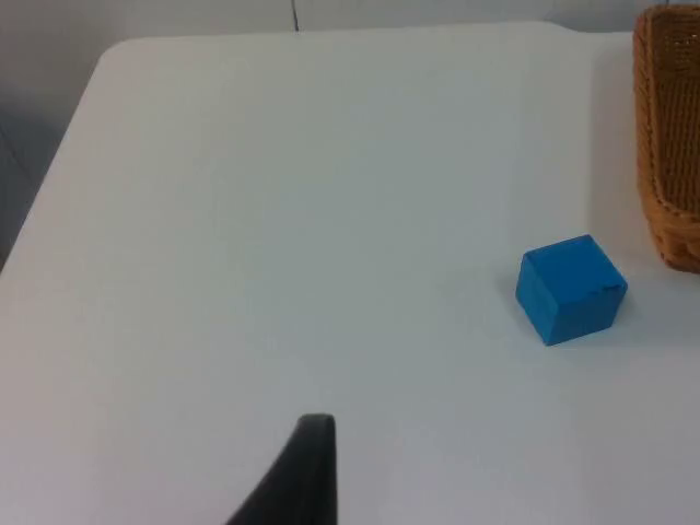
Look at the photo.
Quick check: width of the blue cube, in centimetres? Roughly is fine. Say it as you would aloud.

seven centimetres

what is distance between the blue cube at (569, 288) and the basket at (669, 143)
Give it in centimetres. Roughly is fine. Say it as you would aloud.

twenty-two centimetres

